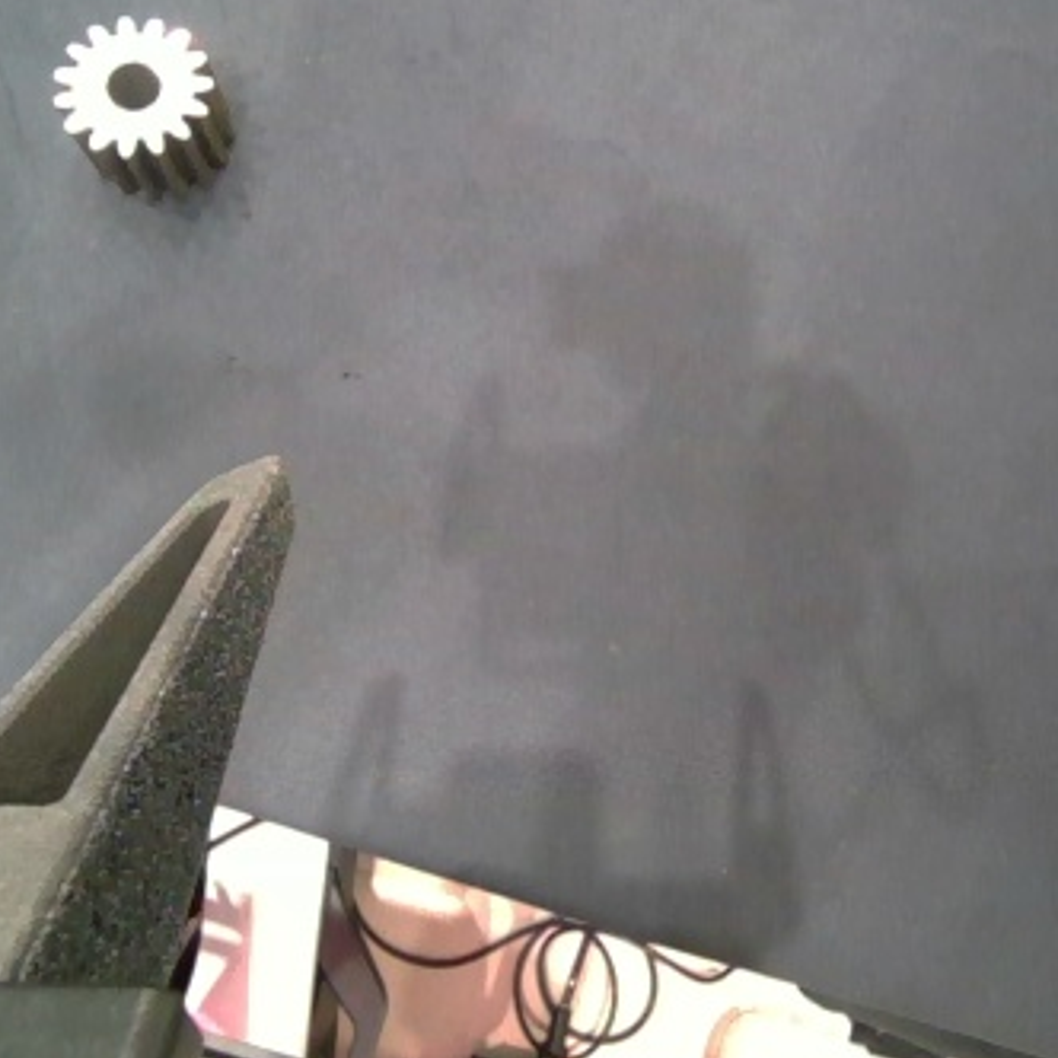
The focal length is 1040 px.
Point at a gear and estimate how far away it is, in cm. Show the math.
Pixel: (144, 103)
Opposite edges: (75, 136), (216, 76)
Span in the image = sqrt((216 - 75)^2 + (136 - 76)^2) = 153 px
Real span ≈ 4.1 cm
Depth = focal length * real span / span in the image = 1040 * 4.1 / 153 = 27.9 cm
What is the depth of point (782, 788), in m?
0.289
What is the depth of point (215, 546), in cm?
10.6
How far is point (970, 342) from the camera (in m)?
0.315
